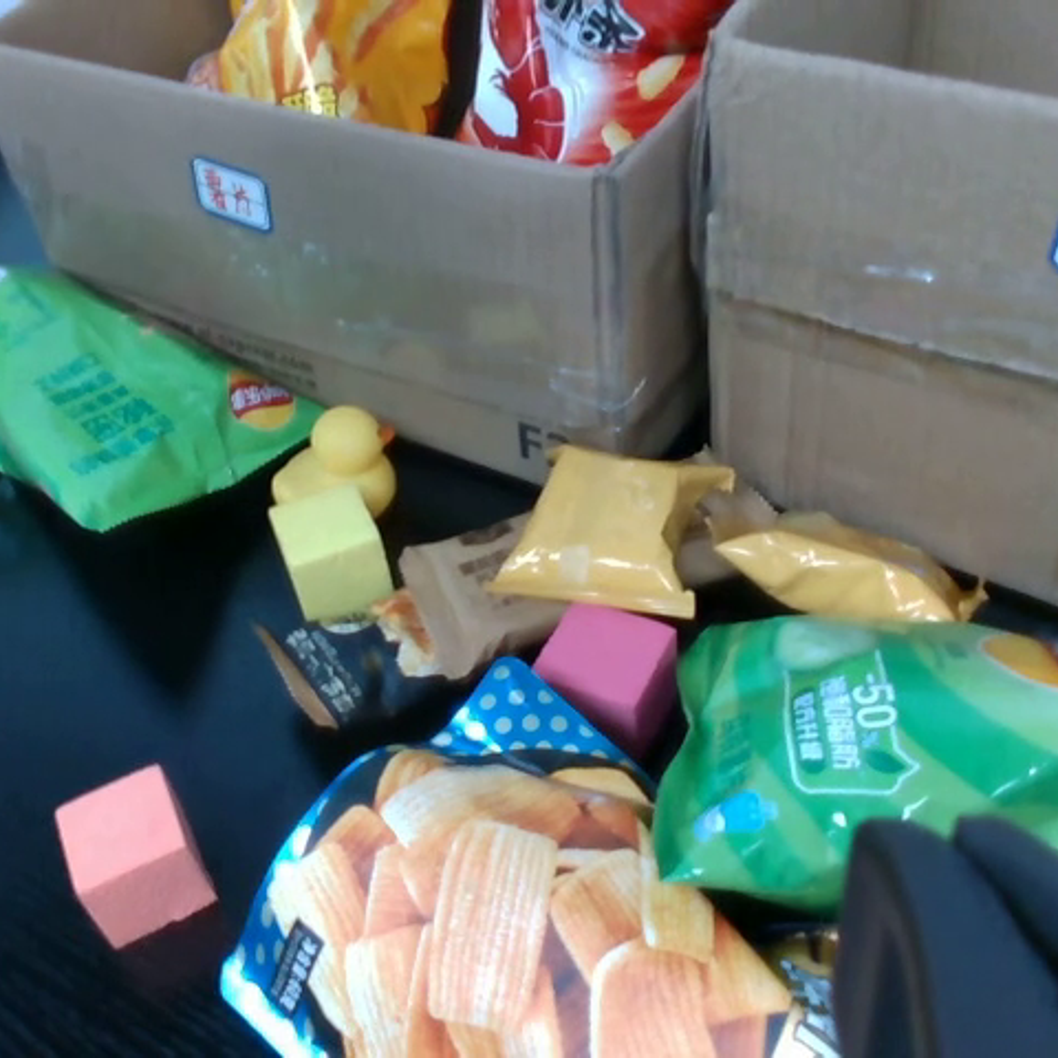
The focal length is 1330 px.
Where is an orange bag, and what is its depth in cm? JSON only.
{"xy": [364, 60], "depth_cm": 59.7}
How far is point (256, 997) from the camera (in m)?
0.402
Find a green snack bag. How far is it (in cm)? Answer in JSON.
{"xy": [38, 380], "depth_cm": 54.0}
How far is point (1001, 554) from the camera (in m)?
0.466
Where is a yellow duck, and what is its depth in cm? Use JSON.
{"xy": [347, 441], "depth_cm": 53.8}
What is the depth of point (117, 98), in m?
0.520
